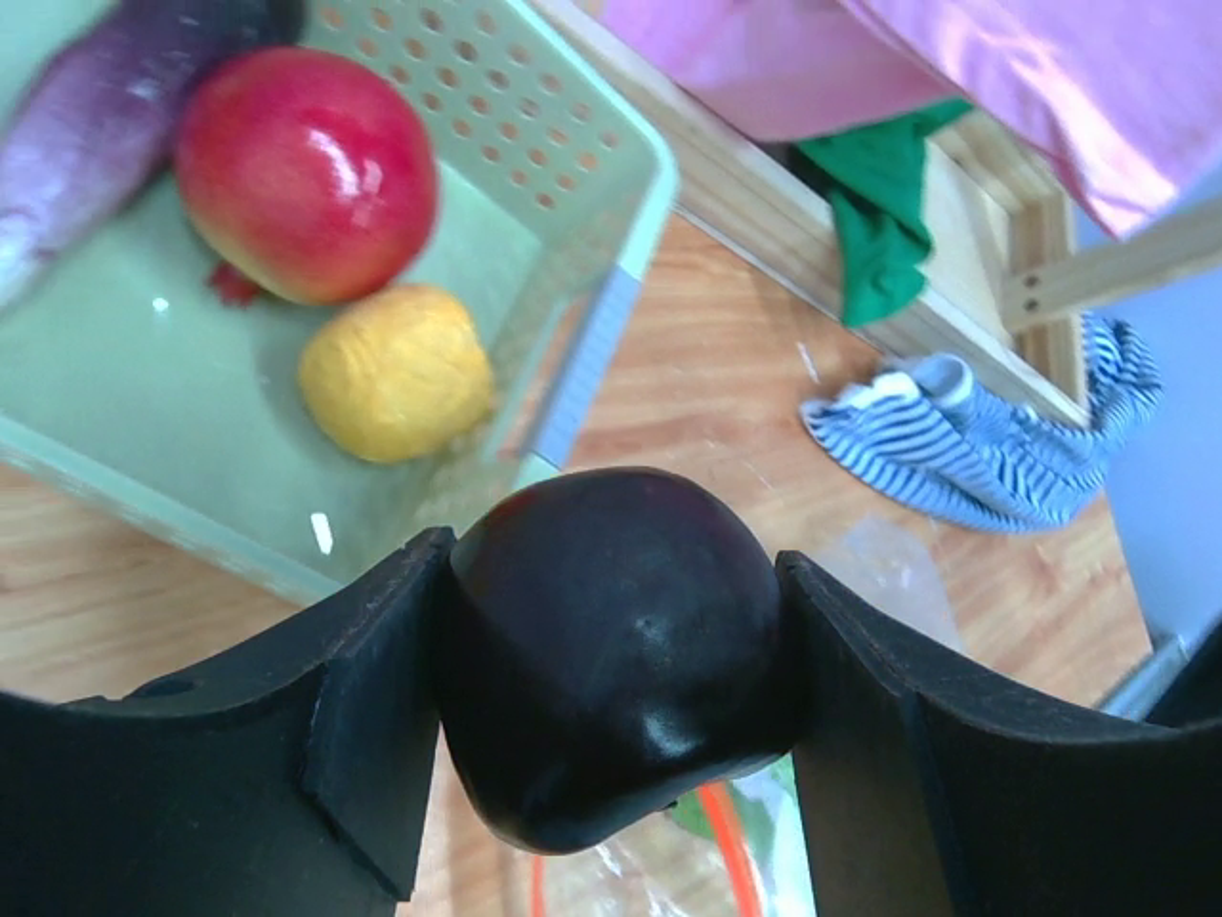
Give three numbers, x, y, z, in cm: the position of the purple eggplant relative to the camera, with axes x right, y down, z forward.
-15.0, -9.4, 20.9
